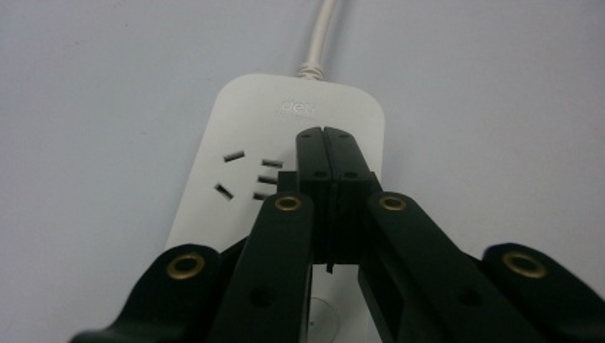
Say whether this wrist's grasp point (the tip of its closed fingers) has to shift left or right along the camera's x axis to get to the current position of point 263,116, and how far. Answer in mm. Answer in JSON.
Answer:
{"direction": "left", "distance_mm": 20}

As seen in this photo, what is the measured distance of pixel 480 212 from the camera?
137 mm

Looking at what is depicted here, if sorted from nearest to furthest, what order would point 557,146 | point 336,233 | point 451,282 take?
1. point 451,282
2. point 336,233
3. point 557,146

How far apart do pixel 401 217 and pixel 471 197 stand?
0.285 ft

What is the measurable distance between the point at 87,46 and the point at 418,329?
21.5cm

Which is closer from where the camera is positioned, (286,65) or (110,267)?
(110,267)

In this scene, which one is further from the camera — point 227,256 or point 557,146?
point 557,146

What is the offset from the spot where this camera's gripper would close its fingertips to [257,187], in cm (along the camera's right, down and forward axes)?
(-2.1, 1.0, 0.2)

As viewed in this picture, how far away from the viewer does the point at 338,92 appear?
126 mm

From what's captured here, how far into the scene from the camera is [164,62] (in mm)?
173

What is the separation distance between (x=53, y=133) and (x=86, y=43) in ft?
0.20

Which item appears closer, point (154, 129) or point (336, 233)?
point (336, 233)

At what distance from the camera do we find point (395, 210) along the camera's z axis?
0.244 ft

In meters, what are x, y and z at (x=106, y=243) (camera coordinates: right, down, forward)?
(-0.084, 0.031, 0.132)

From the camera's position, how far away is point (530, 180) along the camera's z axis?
0.14 metres

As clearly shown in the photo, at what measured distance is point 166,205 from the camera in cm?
13.8

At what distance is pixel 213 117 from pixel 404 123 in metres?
0.09

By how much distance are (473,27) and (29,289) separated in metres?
0.26

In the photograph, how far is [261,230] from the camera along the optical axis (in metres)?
0.07

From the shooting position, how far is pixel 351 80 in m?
0.17

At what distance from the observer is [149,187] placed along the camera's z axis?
0.465 ft

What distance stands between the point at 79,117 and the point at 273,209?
14.2cm

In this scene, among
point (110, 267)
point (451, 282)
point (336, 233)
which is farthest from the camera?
point (110, 267)

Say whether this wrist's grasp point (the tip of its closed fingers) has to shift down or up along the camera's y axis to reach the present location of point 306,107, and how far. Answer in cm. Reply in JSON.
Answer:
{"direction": "up", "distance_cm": 2.1}

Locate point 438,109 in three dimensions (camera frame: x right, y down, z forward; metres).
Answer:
(0.070, -0.032, 0.159)

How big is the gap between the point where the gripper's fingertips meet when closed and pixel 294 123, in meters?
0.02

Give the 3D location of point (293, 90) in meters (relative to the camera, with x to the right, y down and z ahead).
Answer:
(-0.004, -0.033, 0.126)
